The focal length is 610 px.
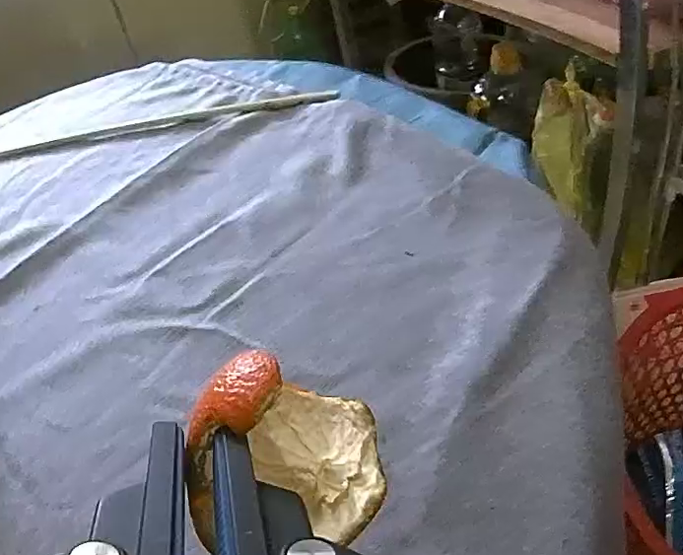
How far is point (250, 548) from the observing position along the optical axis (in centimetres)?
8.0

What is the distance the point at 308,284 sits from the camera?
37.7cm

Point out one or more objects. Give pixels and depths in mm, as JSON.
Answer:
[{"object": "metal rack", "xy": [644, 2], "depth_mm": 517}, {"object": "grey tablecloth", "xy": [289, 239], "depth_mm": 412}, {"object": "orange peel", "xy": [239, 391], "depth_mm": 113}, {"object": "long stick", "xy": [141, 128], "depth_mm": 569}]

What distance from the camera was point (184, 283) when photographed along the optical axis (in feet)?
1.289

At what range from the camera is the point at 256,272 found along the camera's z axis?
0.392 metres

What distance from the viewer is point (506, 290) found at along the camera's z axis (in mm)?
341

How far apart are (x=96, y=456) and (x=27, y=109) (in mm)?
560

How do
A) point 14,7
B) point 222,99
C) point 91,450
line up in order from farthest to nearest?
point 14,7 → point 222,99 → point 91,450

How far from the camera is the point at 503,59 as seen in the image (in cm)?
86.6

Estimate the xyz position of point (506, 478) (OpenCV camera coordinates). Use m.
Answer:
(0.080, 0.091, 0.265)

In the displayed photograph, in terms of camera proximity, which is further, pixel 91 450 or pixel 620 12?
pixel 620 12

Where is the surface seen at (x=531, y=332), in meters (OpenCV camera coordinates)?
(0.105, 0.029, 0.318)

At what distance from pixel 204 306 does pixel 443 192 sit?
177 millimetres

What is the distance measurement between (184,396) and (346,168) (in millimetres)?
221

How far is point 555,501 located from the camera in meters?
0.252

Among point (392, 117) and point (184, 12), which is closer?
point (392, 117)

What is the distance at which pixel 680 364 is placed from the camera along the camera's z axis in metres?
0.421

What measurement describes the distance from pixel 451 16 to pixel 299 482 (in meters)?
1.102
